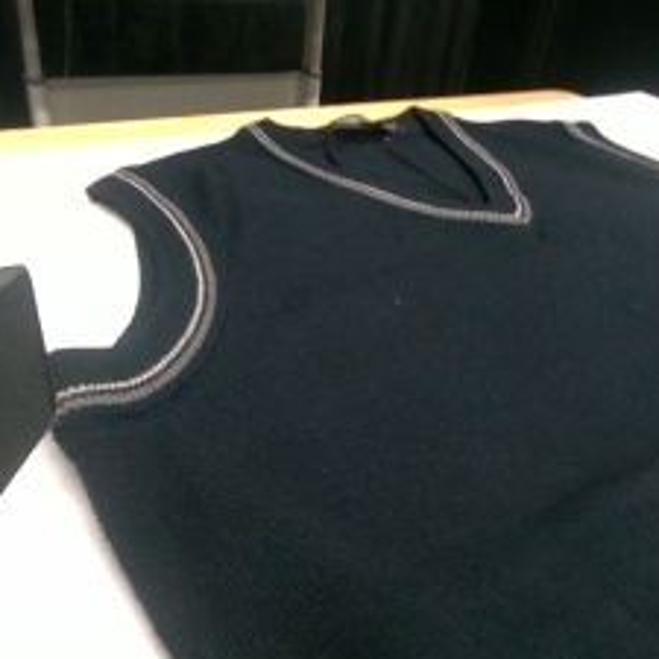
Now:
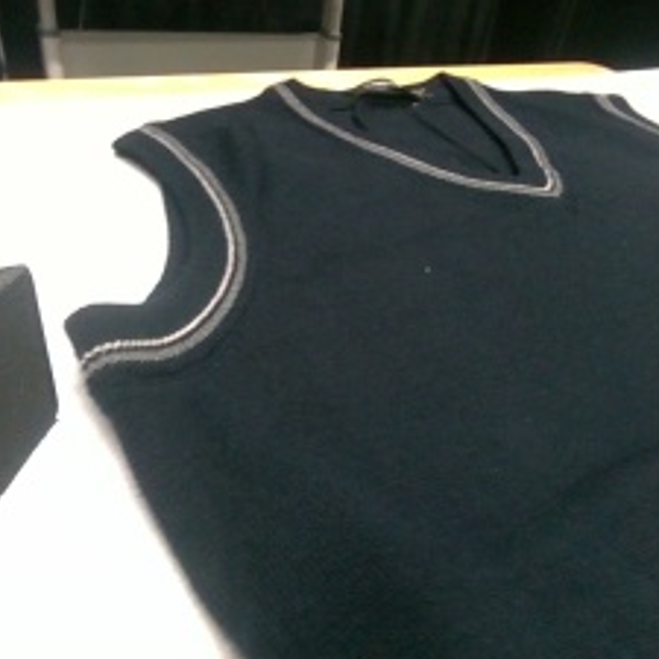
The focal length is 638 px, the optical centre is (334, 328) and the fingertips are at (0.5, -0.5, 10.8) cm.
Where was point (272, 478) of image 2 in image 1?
[236, 517]
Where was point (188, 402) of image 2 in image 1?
[154, 444]
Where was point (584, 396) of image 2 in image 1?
[554, 421]
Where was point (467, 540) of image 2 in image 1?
[434, 572]
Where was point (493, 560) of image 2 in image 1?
[461, 591]
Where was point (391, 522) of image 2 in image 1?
[356, 557]
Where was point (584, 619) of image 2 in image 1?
[553, 647]
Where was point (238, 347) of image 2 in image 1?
[206, 385]
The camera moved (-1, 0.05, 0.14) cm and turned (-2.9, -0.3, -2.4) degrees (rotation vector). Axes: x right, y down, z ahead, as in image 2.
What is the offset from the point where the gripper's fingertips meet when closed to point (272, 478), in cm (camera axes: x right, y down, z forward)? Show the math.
In image 1: (236, 517)
Lens distortion: small
With the camera's turn undone = (236, 517) rotated by (2.9, 0.3, 2.4) degrees = (234, 478)
Disparity in x = 234 − 272 = -38 px
Pixels from centre = 234 − 334 = -100 px
Depth = (focal length × move right − pixels from centre × move ahead) / disparity = (638 × (-1) − (-100) × 0.14) / (-38) = (-638 − (-14)) / (-38) = -624 / (-38) = 16.4 cm
Right of the camera = (x − centre x) × depth / focal length = (272 − 334) × 16.4 / 638 = -1.6 cm
Down from the camera = (y − centre y) × depth / focal length = (478 − 328) × 16.4 / 638 = 3.9 cm
From the fingertips = (right, down, depth) − fingertips = (-1.6, 3.9, 16.4) − (0.5, -0.5, 10.8) = (-2.1, 4.4, 5.6) cm
Between the fingers? no
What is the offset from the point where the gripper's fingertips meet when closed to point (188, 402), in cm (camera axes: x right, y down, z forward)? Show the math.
In image 1: (154, 444)
Lens distortion: small
With the camera's turn undone = (154, 444) rotated by (2.9, 0.3, 2.4) degrees = (155, 403)
Disparity in x = 155 − 188 = -33 px
Pixels from centre = 155 − 334 = -179 px
Depth = (focal length × move right − pixels from centre × move ahead) / disparity = (638 × (-1) − (-179) × 0.14) / (-33) = (-638 − (-25.06)) / (-33) = -612.94 / (-33) = 18.6 cm
Right of the camera = (x − centre x) × depth / focal length = (188 − 334) × 18.6 / 638 = -4.3 cm
Down from the camera = (y − centre y) × depth / focal length = (402 − 328) × 18.6 / 638 = 2.2 cm
From the fingertips = (right, down, depth) − fingertips = (-4.3, 2.2, 18.6) − (0.5, -0.5, 10.8) = (-4.8, 2.7, 7.8) cm
Between the fingers? no
